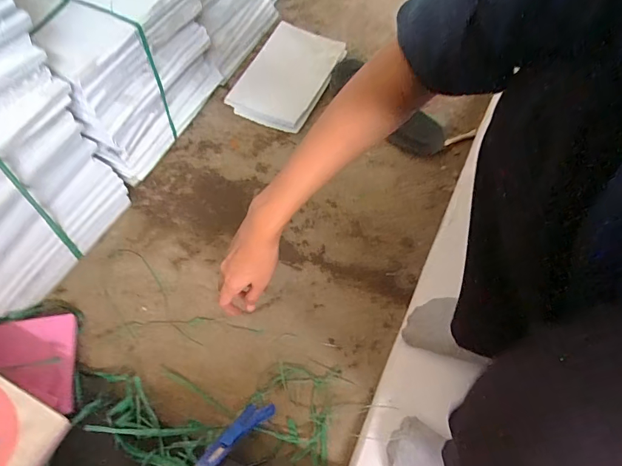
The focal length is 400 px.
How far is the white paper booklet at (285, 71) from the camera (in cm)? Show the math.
Opposite edges: (313, 33), (256, 123)
True size ≈ 22.0 cm
Size in pixels = √((313 - 256)² + (123 - 33)²) = 107 px
Distance from the camera = focal length × true size / size in pixels = 400 × 22.0 / 107 = 82.2 cm
